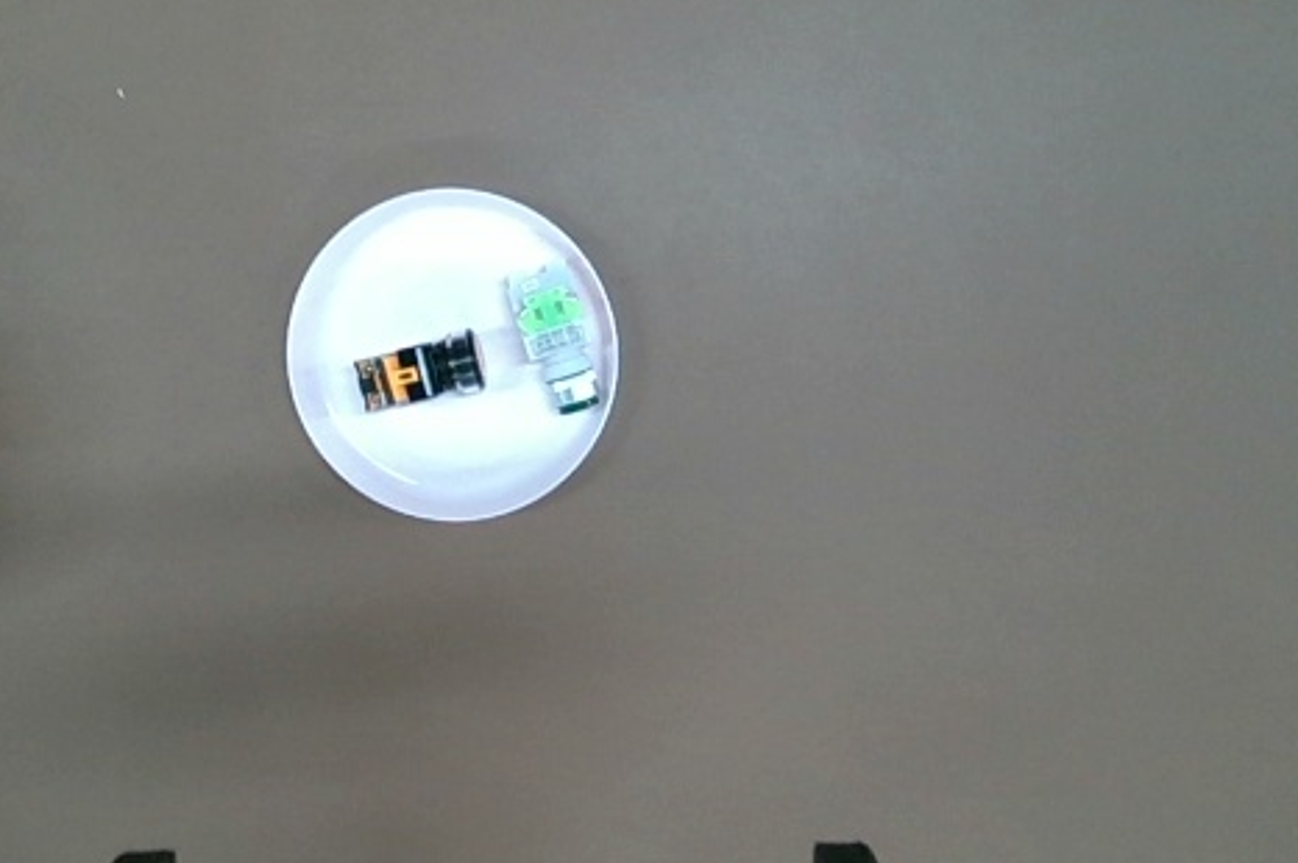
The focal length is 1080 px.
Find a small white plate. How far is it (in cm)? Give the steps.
Pixel: (413, 274)
Edges: (452, 190), (452, 519)
Size in pixels = 519 − 190 = 329 px
Real size ≈ 18.3 cm
Distance = focal length × real size ÷ size in pixels = 1080 × 18.3 ÷ 329 = 60.1 cm
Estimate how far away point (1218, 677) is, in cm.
63.7
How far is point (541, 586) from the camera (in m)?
0.636
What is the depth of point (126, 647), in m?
0.646
